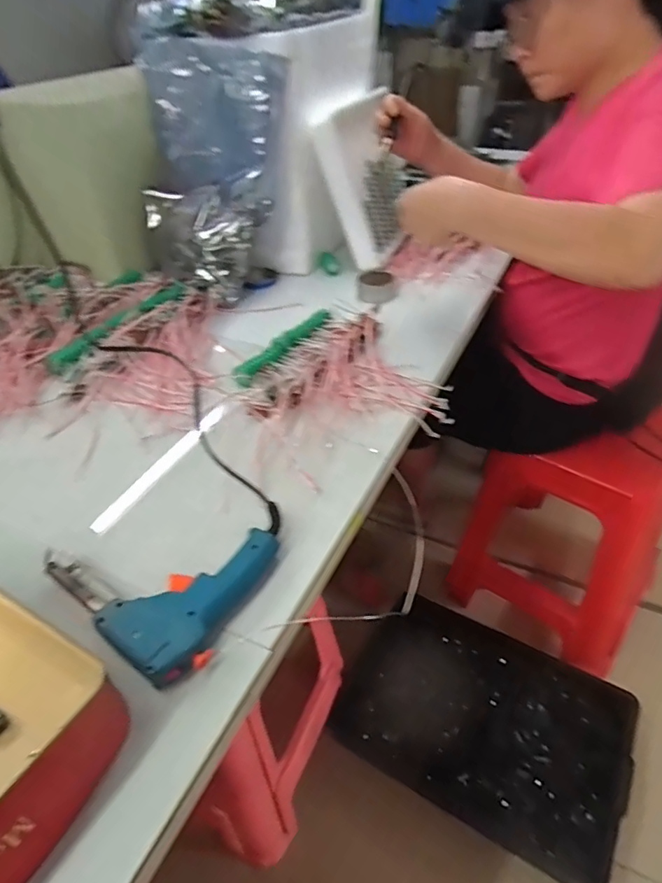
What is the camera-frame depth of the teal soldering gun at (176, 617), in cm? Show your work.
Edges: (48, 575), (280, 542)
True size across the view ≈ 20.2 cm
Size in the image = √((280 - 48)² + (575 - 542)²) = 234 px
Focal length ≈ 540 px
Depth = focal length × true size / size in the image = 540 × 20.2 / 234 = 46.6 cm
